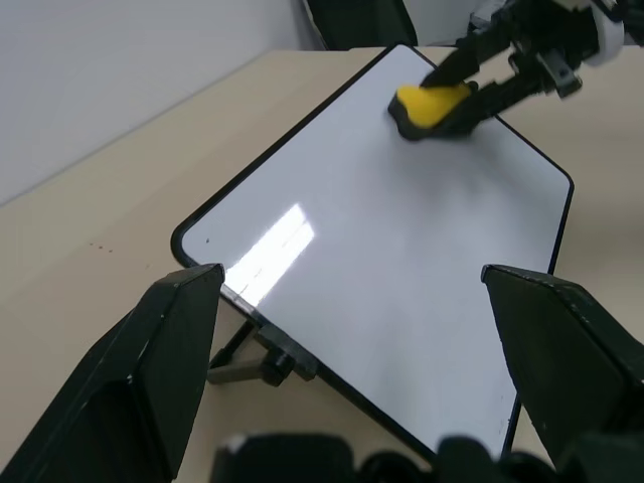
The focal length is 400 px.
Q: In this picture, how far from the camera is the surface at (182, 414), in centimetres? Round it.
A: 7 centimetres
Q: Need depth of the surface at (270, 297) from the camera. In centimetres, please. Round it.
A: 19 centimetres
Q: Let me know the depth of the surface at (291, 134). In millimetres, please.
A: 233 millimetres
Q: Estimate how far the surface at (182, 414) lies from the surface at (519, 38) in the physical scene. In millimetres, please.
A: 282 millimetres
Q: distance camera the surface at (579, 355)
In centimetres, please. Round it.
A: 7 centimetres
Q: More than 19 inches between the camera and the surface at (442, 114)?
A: no
